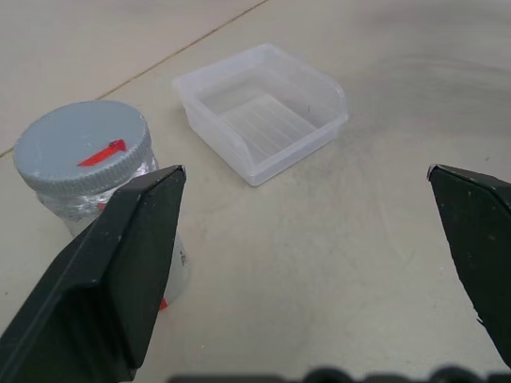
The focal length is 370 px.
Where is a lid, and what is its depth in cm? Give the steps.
Pixel: (85, 146)
Edge pixels: (16, 165), (147, 132)
Apparent size = √((147 - 16)² + (165 - 132)²) = 135 px
Real size ≈ 4.7 cm
Distance = focal length · real size / apparent size = 370 · 4.7 / 135 = 12.9 cm
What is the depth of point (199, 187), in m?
0.257
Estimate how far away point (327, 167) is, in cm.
27.1
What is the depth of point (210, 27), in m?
0.421
